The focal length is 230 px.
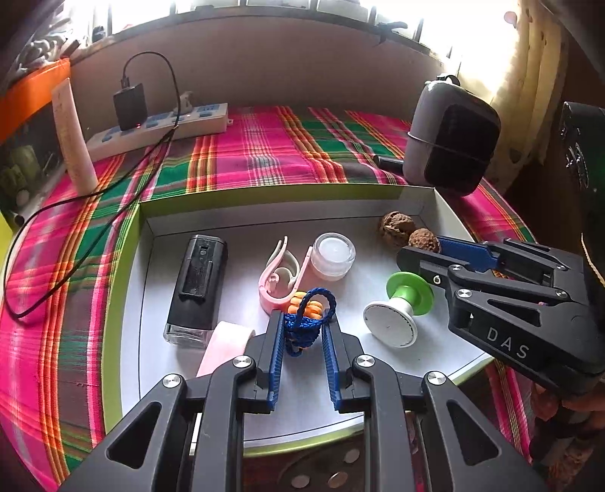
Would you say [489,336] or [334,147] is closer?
[489,336]

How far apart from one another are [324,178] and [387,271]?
0.381 feet

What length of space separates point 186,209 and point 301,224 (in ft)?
0.281

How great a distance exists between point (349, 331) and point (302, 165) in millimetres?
170

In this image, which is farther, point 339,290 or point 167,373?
point 339,290

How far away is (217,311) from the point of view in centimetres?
12.3

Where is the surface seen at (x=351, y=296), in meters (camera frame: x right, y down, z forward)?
(0.032, 0.025, 0.146)

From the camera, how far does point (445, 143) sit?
18.4 centimetres

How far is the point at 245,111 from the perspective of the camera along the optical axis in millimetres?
344

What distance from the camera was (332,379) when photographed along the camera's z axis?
76 mm

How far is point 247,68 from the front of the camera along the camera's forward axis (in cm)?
33.0

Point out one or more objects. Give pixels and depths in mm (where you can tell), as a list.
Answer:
- small jar (335, 255): 141 mm
- power strip (159, 126): 241 mm
- lighter (197, 287): 112 mm
- tabletop (264, 151): 250 mm
- blue cord charm (308, 322)
- shallow box (128, 265): 110 mm

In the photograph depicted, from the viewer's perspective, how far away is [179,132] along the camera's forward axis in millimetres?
254

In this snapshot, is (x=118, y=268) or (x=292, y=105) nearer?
(x=118, y=268)

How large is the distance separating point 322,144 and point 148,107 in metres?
0.364

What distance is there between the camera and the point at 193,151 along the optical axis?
23.9 centimetres

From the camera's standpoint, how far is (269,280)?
0.127 metres

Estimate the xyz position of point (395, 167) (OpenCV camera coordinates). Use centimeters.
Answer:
(11.4, -10.9, 25.5)
